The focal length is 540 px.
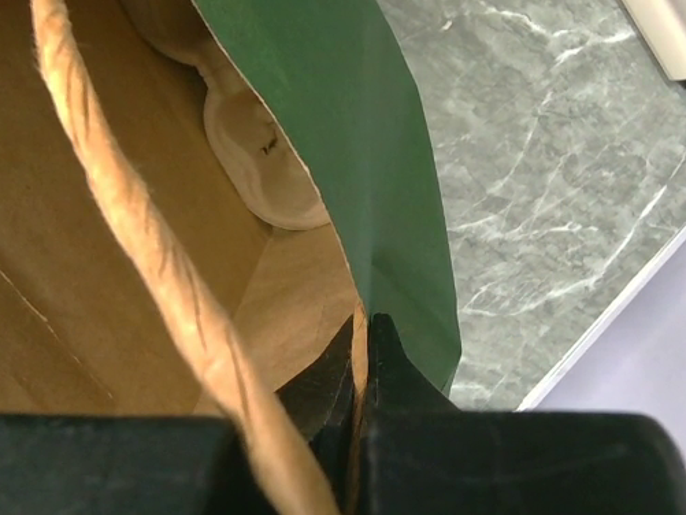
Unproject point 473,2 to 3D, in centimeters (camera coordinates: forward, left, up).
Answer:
(35.2, -8.7, 17.1)

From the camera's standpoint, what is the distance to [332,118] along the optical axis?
0.418 ft

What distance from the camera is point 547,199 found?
0.405 metres

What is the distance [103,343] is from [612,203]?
1.224 ft

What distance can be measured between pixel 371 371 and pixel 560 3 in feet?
1.169

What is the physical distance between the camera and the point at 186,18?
29.9cm

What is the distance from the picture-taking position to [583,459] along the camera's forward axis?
31mm

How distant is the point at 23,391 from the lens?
188 millimetres

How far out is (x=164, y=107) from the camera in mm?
306

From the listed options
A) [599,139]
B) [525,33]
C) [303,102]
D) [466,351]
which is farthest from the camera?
[466,351]

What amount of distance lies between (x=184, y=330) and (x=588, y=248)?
419 mm

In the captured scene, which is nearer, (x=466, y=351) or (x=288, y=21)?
(x=288, y=21)

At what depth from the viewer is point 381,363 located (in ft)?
0.338

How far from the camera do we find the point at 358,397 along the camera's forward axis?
8.9cm

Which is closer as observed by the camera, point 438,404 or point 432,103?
point 438,404

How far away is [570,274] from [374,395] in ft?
1.270

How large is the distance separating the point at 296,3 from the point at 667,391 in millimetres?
433

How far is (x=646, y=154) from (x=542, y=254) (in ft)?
0.368

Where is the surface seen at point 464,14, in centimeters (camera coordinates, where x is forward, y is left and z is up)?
(35.5, -8.2, 16.3)

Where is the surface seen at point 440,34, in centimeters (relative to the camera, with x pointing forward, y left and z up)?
(35.7, -6.6, 15.0)

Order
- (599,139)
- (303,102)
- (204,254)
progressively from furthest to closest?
(599,139)
(204,254)
(303,102)

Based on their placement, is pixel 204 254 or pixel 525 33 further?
pixel 525 33

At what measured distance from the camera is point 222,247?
310 mm
